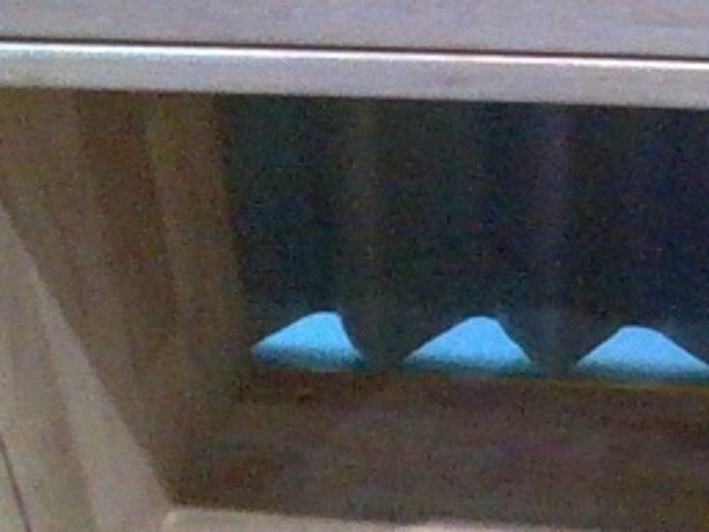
| the spot at pixel (428, 15) z-depth | 0.41 m |
| the spot at pixel (506, 213) camera range | 0.80 m |
| the spot at pixel (70, 508) distance from the spot at pixel (255, 409) | 0.24 m |
| range the spot at pixel (514, 367) to the spot at pixel (506, 213) | 0.14 m |
| the spot at pixel (9, 304) range from camera | 0.54 m |
